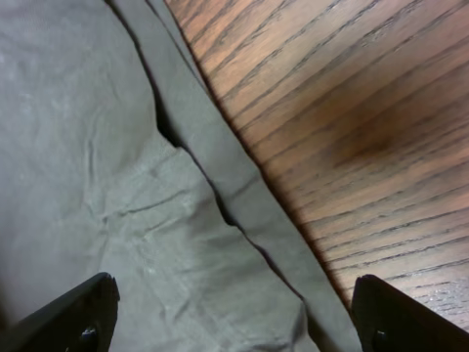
**Robot, how far forward along the tool axis is the grey cloth at pixel 73,195 from your fingertips?
A: 18 centimetres
B: 10 centimetres**
B

**My fingers vs the grey cloth at pixel 73,195: how far apart, left to right?
A: right 10 centimetres
B: left 10 centimetres**
B

